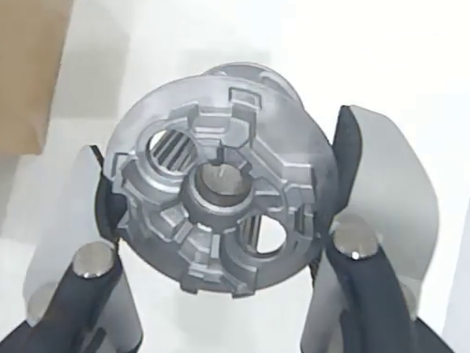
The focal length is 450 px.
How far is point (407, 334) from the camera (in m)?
0.073
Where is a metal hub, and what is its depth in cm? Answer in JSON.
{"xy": [219, 159], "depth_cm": 10.8}
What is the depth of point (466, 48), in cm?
33.8
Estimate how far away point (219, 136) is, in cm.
10.5
